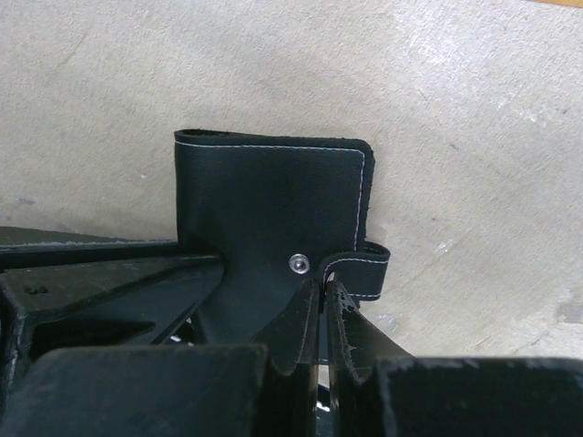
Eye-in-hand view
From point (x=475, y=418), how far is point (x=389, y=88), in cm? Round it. Just about 14 centimetres.
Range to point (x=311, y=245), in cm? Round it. 16 centimetres or so.
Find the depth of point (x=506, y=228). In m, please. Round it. Roughly 0.16 metres.
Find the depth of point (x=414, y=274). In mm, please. It's roughly 175 millimetres from the lens.
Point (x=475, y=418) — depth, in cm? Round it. Close to 3 centimetres.
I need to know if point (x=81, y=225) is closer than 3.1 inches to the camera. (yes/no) no
